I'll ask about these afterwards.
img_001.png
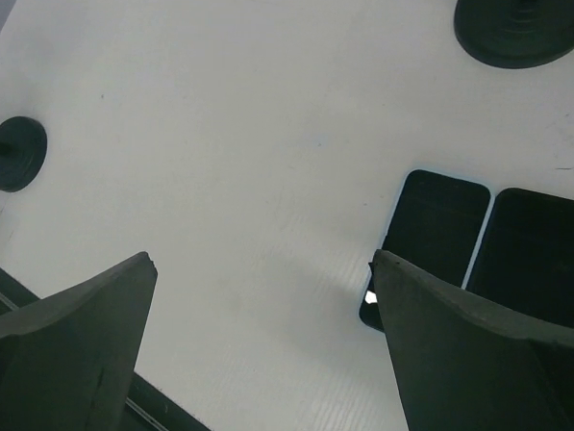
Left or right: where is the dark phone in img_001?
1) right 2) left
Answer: 1) right
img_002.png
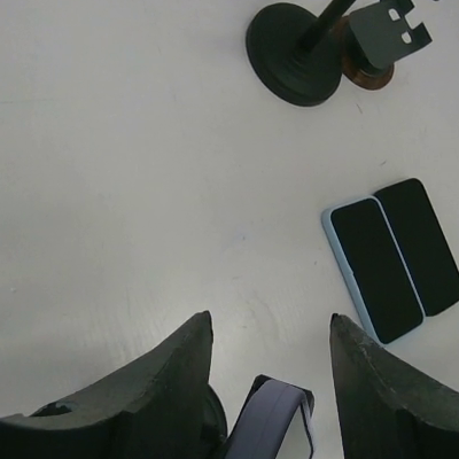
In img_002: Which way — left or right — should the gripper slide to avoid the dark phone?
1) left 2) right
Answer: 1) left
